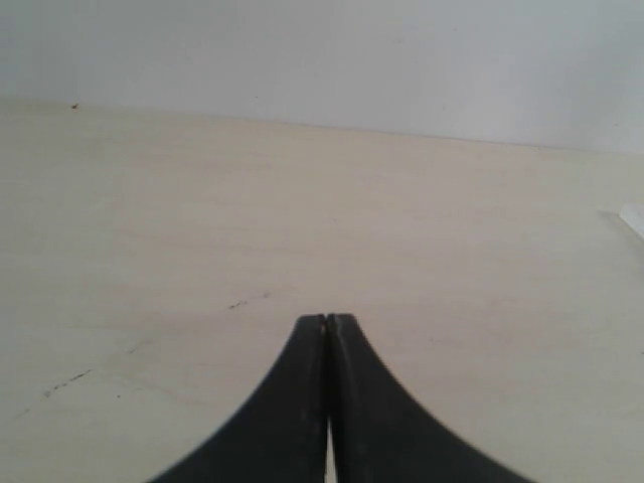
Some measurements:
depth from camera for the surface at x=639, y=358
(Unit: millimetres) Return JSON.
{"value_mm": 378}
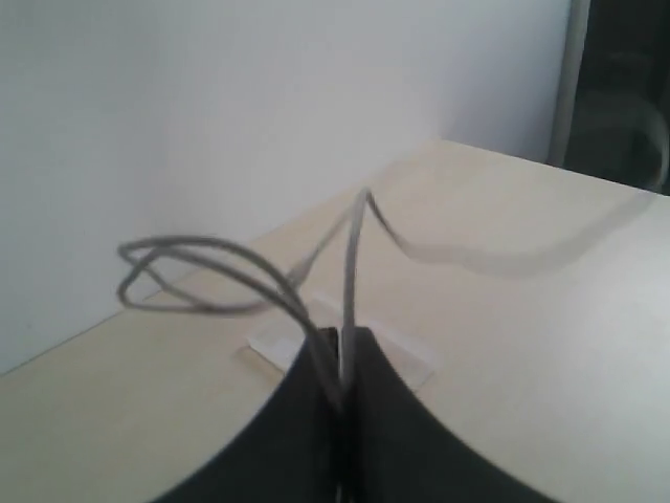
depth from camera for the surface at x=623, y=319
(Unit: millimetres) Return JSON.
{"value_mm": 577}
